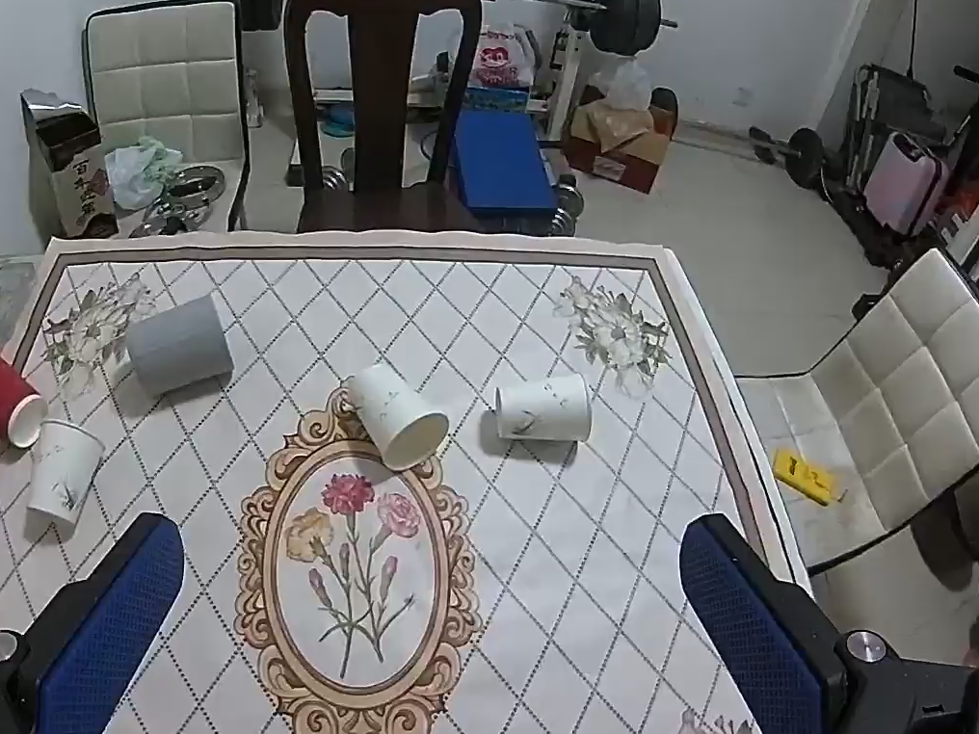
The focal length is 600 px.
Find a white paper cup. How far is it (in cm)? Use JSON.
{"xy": [407, 431], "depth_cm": 53.8}
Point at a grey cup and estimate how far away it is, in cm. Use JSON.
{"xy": [176, 348], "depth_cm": 56.2}
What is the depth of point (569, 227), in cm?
193.7
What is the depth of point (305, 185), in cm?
138.0
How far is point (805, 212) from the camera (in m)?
2.397
